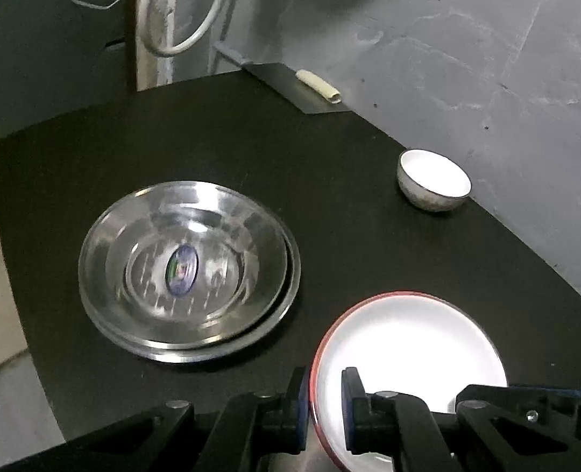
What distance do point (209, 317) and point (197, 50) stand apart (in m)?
0.710

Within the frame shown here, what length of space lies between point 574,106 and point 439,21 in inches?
7.31

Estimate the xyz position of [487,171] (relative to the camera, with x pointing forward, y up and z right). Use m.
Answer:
(0.433, 0.081, 0.230)

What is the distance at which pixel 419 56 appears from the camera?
1.467ft

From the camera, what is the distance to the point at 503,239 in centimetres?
41.1

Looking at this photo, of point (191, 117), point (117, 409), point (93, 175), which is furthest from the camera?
point (191, 117)

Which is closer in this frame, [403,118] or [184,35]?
[403,118]

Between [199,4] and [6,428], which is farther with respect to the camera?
[6,428]

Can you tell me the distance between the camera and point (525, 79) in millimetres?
352

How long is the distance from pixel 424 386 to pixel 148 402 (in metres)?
0.176

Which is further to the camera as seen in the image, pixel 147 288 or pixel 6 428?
pixel 6 428

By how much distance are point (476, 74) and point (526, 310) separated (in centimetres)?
26.7

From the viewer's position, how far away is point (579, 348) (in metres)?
0.317

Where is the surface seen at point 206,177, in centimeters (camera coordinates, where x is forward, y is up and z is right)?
(40.6, 6.1, -8.7)

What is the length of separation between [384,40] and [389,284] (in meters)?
0.334

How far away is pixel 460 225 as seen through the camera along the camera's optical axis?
415 millimetres

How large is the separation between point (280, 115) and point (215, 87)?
117mm

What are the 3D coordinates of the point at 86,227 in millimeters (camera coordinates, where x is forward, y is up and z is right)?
(336, 12, -187)

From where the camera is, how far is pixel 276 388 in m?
0.259

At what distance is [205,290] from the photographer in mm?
297

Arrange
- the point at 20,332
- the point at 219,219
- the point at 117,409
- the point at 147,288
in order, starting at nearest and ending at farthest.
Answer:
the point at 117,409
the point at 147,288
the point at 219,219
the point at 20,332

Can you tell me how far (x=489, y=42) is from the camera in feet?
1.204

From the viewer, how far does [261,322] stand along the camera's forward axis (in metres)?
0.261
